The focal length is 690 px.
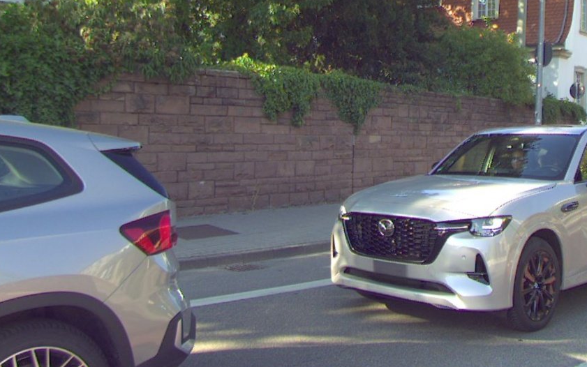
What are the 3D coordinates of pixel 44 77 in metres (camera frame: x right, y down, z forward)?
(-3.40, -1.42, 9.72)

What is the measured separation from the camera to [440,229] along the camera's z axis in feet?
17.5

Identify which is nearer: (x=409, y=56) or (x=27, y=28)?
(x=27, y=28)

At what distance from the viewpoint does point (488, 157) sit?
8.03m

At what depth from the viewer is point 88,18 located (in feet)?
35.4

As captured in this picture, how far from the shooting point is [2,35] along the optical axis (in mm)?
9650

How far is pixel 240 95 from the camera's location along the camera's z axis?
40.0 feet

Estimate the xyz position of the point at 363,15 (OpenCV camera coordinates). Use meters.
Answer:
(1.71, -3.96, 16.62)

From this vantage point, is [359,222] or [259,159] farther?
[259,159]

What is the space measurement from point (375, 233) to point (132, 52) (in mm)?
6190

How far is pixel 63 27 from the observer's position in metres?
10.6

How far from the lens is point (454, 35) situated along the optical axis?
786 inches

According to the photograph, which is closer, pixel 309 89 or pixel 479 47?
pixel 309 89

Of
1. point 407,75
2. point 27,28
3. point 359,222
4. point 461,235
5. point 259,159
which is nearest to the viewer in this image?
point 461,235

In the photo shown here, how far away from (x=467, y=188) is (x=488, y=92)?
46.7 feet

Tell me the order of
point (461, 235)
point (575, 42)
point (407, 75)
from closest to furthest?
1. point (461, 235)
2. point (407, 75)
3. point (575, 42)

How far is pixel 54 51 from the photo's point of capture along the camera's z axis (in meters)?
9.83

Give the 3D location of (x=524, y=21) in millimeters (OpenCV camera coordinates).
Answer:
(7893, -5318, 22891)

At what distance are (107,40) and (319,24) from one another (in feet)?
26.6

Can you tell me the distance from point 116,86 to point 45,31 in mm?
1267

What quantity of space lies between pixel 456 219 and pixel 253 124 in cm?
753

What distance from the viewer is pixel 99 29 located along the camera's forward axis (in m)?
10.6

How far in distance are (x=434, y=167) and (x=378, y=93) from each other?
26.0 ft
